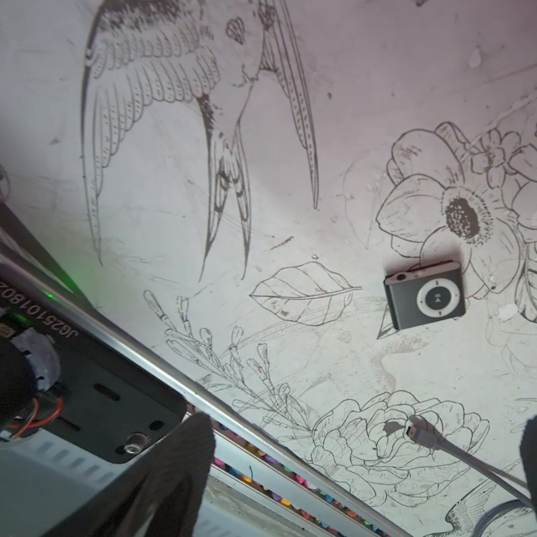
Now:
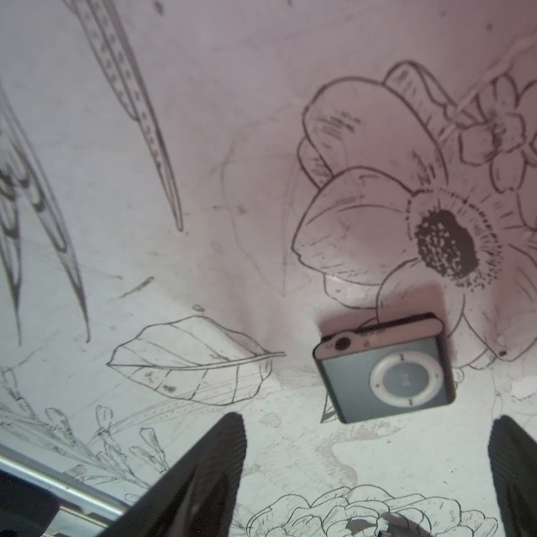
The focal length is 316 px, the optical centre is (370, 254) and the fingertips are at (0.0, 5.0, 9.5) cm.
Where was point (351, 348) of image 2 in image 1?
[407, 278]
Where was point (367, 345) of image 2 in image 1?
[416, 276]
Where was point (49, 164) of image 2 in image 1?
[252, 170]
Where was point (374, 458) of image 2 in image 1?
[409, 367]
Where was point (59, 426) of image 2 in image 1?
[205, 342]
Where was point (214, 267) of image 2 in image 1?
[329, 231]
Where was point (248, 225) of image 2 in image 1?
[353, 206]
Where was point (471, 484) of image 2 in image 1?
[472, 390]
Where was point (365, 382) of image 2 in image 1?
[413, 299]
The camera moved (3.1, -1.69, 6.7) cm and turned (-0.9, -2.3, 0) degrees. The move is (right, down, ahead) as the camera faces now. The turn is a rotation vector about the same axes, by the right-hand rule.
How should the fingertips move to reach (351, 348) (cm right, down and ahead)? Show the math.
Same point in image 1: (407, 278)
Lens distortion: small
Corrected for the turn = (407, 278) rotated by (0.9, 2.3, 0) degrees = (420, 273)
Parallax in y = 273 - 348 = -75 px
Pixels from centre = 273 - 254 = 19 px
Depth = (focal length × move down - pixels from centre × move ahead) / parallax = (316 × (-1.69) - 19 × 6.7) / (-75) = (-534.04 - 127.3) / (-75) = -661.34 / (-75) = 8.8 cm
Right of the camera = (x - centre x) × depth / focal length = (351 - 370) × 8.8 / 316 = -0.5 cm
Down from the camera = (y - centre y) × depth / focal length = (348 - 254) × 8.8 / 316 = 2.6 cm
Offset = (right, down, depth) - fingertips = (-0.5, 2.6, 8.8) - (0.0, 5.0, 9.5) = (-0.5, -2.4, -0.7) cm
Would the fingertips close on that exact spot? no
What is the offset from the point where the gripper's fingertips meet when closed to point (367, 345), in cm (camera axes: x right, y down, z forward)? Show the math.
Same point in image 1: (416, 276)
Lens distortion: small
Corrected for the turn = (416, 276) rotated by (0.9, 2.3, 0) degrees = (429, 271)
Parallax in y = 271 - 345 = -74 px
Pixels from centre = 271 - 254 = 17 px
Depth = (focal length × move down - pixels from centre × move ahead) / parallax = (316 × (-1.69) - 17 × 6.7) / (-74) = (-534.04 - 113.9) / (-74) = -647.94 / (-74) = 8.8 cm
Right of the camera = (x - centre x) × depth / focal length = (367 - 370) × 8.8 / 316 = -0.1 cm
Down from the camera = (y - centre y) × depth / focal length = (345 - 254) × 8.8 / 316 = 2.5 cm
Offset = (right, down, depth) - fingertips = (-0.1, 2.5, 8.8) - (0.0, 5.0, 9.5) = (-0.1, -2.5, -0.7) cm
Would the fingertips close on that exact spot? no
